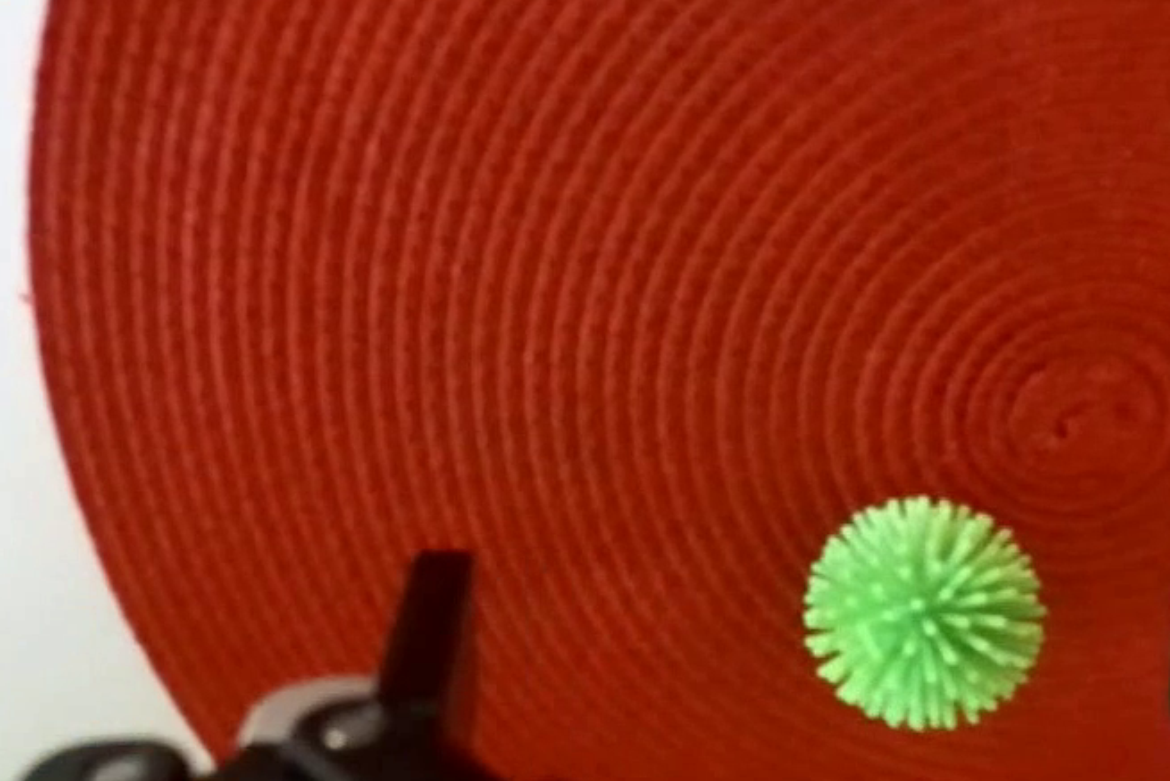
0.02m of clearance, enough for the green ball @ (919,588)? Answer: No.
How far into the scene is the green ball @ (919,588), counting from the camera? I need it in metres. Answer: ~0.208m.
